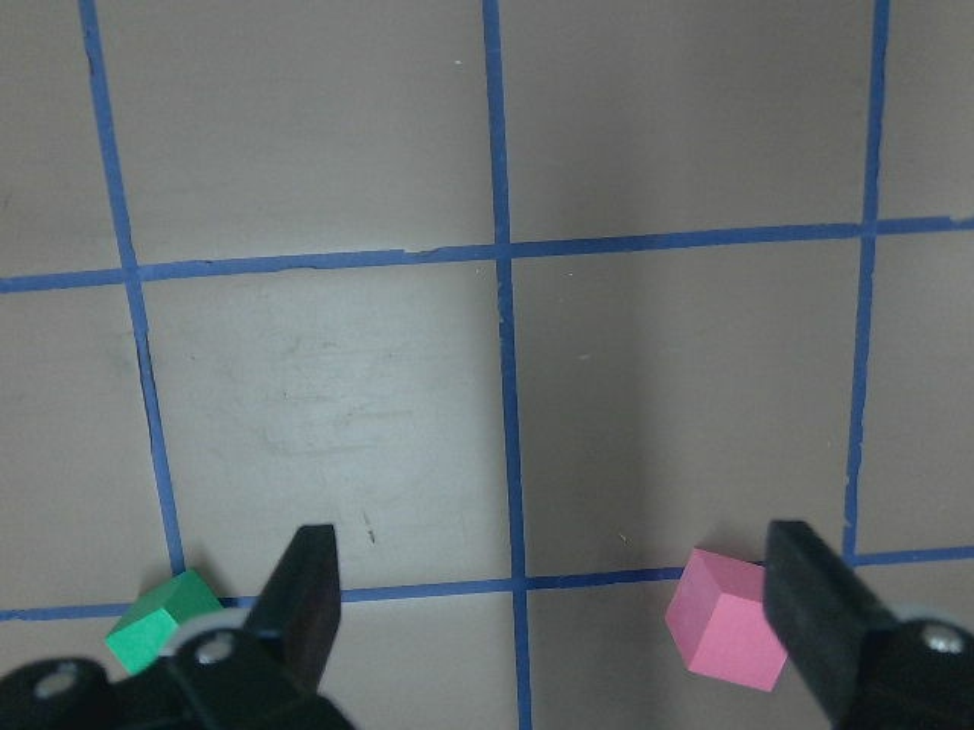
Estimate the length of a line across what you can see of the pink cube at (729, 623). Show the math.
Real size: about 7.9 cm
Opposite edges: (715, 677), (745, 563)
Size in pixels = sqrt((745 - 715)^2 + (677 - 563)^2) = 118 px
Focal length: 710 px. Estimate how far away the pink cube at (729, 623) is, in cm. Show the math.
Distance = focal length * real size / size in pixels = 710 * 7.9 / 118 = 47.5 cm
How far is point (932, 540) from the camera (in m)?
0.515
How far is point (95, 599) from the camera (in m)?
0.506
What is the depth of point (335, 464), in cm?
48.9
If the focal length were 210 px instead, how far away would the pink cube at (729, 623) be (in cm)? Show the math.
Distance = focal length * real size / size in pixels = 210 * 7.9 / 118 = 14.1 cm
